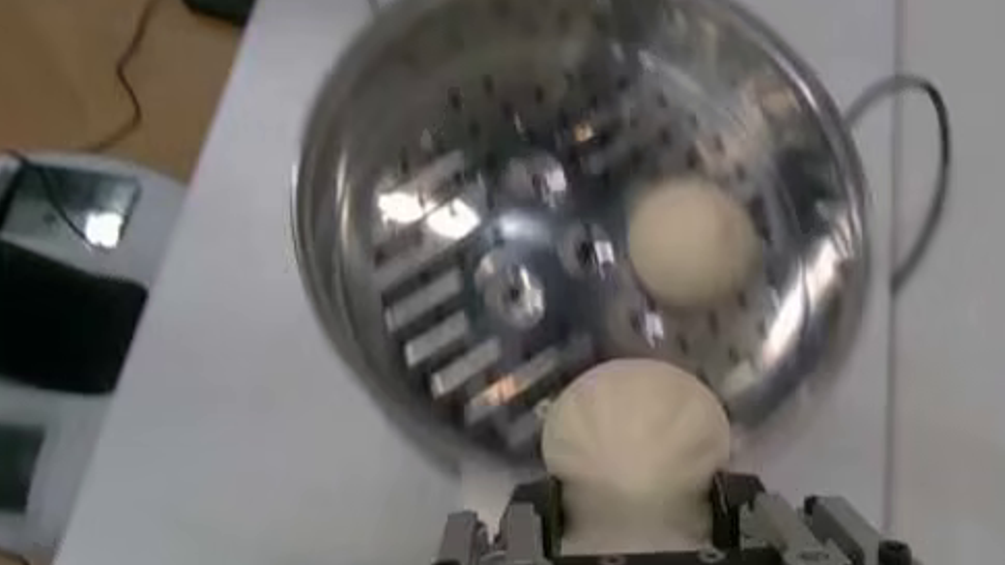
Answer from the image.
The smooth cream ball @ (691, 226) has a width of 7.1 centimeters.
